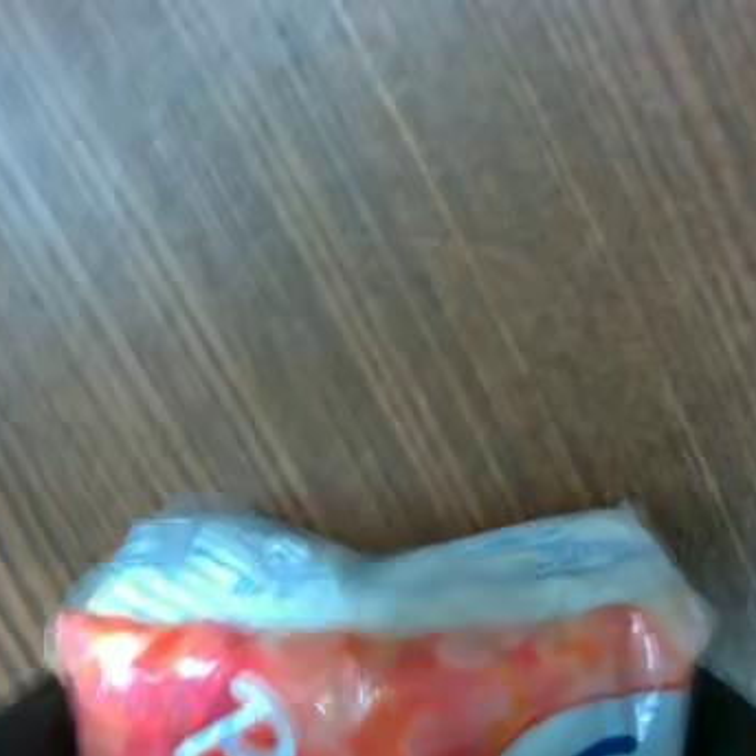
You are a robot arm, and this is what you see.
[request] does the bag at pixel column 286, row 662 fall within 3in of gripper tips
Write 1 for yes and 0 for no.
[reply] 1
